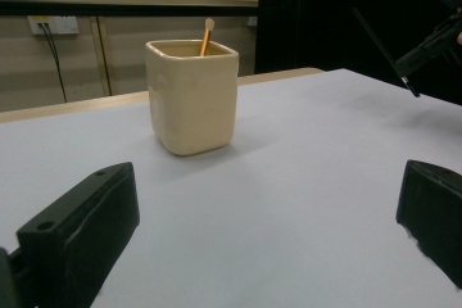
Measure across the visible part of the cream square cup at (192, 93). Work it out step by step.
True size ~ 13.5 cm
Edge pixels: (192, 40), (192, 154)
Size in pixels = 154 - 40 = 114 px
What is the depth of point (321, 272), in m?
0.199
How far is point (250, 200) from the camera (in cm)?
26.0
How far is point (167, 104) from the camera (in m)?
0.279
